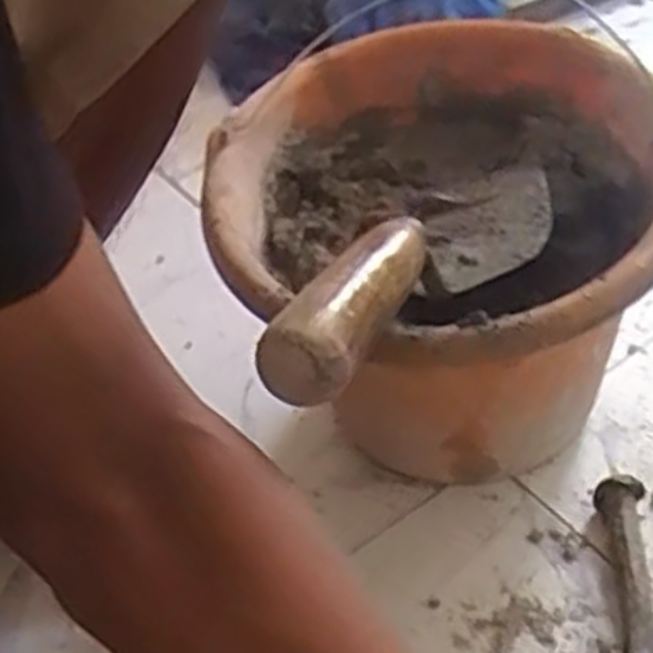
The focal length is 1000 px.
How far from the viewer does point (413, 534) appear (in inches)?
20.69

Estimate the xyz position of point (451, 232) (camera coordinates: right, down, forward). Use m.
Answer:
(0.065, -0.049, 0.522)

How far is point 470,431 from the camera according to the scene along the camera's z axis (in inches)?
19.20

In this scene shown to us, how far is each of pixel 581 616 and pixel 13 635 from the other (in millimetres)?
293

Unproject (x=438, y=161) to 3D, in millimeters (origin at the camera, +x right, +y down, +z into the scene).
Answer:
(65, -94, 580)

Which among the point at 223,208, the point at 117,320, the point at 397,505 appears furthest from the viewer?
the point at 397,505

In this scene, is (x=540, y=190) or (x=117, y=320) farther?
(x=540, y=190)

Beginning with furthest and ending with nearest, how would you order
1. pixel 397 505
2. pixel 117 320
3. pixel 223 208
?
pixel 397 505
pixel 223 208
pixel 117 320

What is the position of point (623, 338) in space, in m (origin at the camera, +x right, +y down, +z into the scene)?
(0.185, 0.007, 0.611)

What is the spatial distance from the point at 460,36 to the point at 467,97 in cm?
4.4

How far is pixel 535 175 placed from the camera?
1.768 ft

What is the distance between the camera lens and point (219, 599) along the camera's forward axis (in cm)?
30.5

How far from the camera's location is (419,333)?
1.337ft

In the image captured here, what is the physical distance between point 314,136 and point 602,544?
0.899ft

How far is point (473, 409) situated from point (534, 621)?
4.57 inches

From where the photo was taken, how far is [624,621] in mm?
470

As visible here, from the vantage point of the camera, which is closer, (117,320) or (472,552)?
(117,320)

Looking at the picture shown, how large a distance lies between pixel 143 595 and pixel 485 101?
1.271 feet

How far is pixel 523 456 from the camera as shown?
53.5 centimetres

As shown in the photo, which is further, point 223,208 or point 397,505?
point 397,505

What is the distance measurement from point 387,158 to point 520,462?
186mm

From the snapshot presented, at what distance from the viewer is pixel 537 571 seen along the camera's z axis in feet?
1.66

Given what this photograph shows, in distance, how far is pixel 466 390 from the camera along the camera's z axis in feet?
1.47
